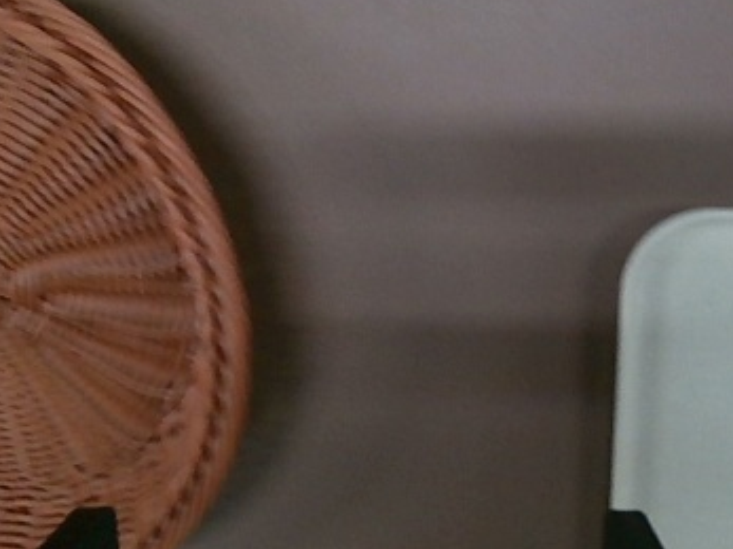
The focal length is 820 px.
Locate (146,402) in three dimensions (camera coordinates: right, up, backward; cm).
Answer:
(-9.8, -5.7, -37.8)

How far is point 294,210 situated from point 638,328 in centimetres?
15.2

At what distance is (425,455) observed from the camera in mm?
373

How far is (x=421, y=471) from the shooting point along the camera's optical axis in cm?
37.6

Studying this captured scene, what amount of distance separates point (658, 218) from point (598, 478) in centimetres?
12.0

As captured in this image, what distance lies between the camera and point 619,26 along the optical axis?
0.984 feet

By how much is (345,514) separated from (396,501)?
26mm

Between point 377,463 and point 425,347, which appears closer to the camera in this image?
point 425,347

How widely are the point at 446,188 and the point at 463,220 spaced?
0.015m

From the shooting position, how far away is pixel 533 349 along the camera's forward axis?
1.137 ft

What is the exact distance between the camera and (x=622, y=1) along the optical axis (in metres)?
0.297

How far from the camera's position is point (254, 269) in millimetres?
363

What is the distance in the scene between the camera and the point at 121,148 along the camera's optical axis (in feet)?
1.118

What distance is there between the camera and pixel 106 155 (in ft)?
1.128

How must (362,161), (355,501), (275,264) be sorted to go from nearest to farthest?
(362,161)
(275,264)
(355,501)

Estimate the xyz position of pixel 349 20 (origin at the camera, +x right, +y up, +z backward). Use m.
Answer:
(-0.006, 0.100, -0.322)

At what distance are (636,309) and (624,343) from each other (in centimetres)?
1.5

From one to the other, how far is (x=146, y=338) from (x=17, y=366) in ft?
0.230

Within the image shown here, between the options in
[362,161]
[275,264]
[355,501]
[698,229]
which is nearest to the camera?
[698,229]

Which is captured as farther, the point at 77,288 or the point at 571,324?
the point at 77,288

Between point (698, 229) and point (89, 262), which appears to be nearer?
point (698, 229)

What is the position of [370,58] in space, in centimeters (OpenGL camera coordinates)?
(0.2, 8.6, -32.4)

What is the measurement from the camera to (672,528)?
0.356 m
